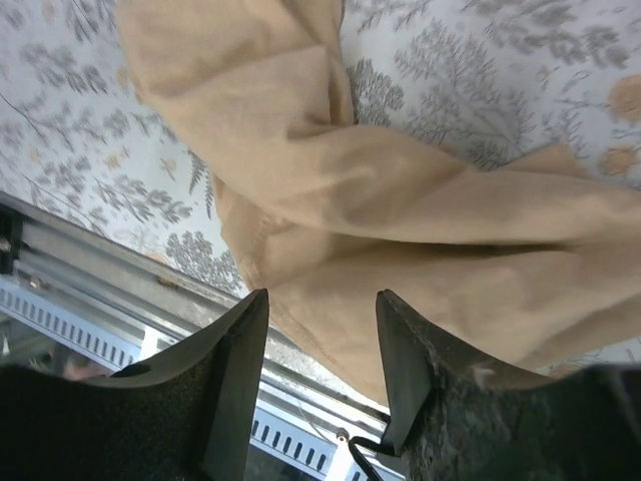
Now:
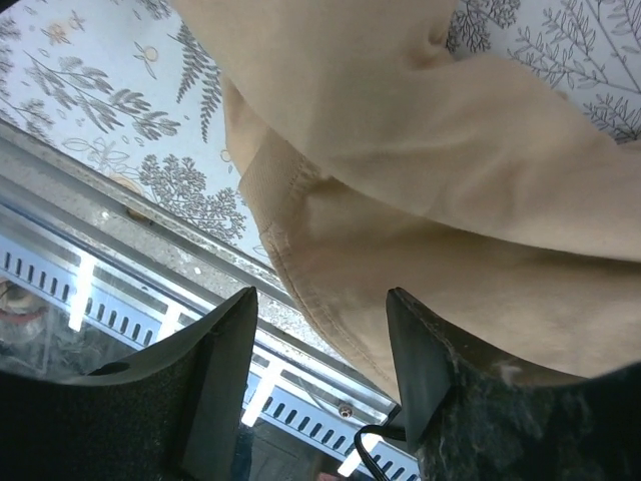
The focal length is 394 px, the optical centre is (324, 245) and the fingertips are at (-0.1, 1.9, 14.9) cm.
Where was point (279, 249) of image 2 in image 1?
[250, 274]
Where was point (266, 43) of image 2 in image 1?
[220, 140]
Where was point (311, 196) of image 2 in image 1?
[271, 236]
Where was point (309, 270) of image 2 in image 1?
[281, 295]
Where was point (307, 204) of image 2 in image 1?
[268, 242]
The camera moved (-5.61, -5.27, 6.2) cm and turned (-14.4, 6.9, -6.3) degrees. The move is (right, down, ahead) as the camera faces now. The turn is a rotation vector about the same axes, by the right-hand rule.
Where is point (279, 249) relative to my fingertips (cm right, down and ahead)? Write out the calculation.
In image 1: (250, 274)
Lens distortion: small
Without the rotation = (250, 274) rotated by (14.4, -6.9, 6.3) degrees = (200, 162)
Disparity in y = 162 − 249 = -87 px
Pixels from centre = 162 − 245 = -83 px
Depth = (focal length × move down − pixels from centre × move ahead) ÷ disparity = (394 × (-5.27) − (-83) × 6.2) ÷ (-87) = (-2076.38 − (-514.6)) ÷ (-87) = -1561.78 ÷ (-87) = 18.0 cm
Right of the camera = (x − centre x) × depth ÷ focal length = (279 − 324) × 18.0 ÷ 394 = -2.1 cm
Down from the camera = (y − centre y) × depth ÷ focal length = (249 − 245) × 18.0 ÷ 394 = 0.2 cm
From the fingertips = (right, down, depth) − fingertips = (-2.1, 0.2, 18.0) − (-0.1, 1.9, 14.9) = (-2.0, -1.7, 3.1) cm
Between the fingers? no
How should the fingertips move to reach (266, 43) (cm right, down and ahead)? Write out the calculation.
In image 1: (220, 140)
Lens distortion: small
Without the rotation = (220, 140) rotated by (14.4, -6.9, 6.3) degrees = (172, 0)
Disparity in x = 172 − 266 = -94 px
Pixels from centre = 172 − 324 = -152 px
Depth = (focal length × move right − pixels from centre × move ahead) ÷ disparity = (394 × (-5.61) − (-152) × 6.2) ÷ (-94) = (-2210.34 − (-942.4)) ÷ (-94) = -1267.94 ÷ (-94) = 13.5 cm
Right of the camera = (x − centre x) × depth ÷ focal length = (266 − 324) × 13.5 ÷ 394 = -2.0 cm
Down from the camera = (y − centre y) × depth ÷ focal length = (43 − 245) × 13.5 ÷ 394 = -6.9 cm
From the fingertips = (right, down, depth) − fingertips = (-2.0, -6.9, 13.5) − (-0.1, 1.9, 14.9) = (-1.9, -8.8, -1.4) cm
Between the fingers? no
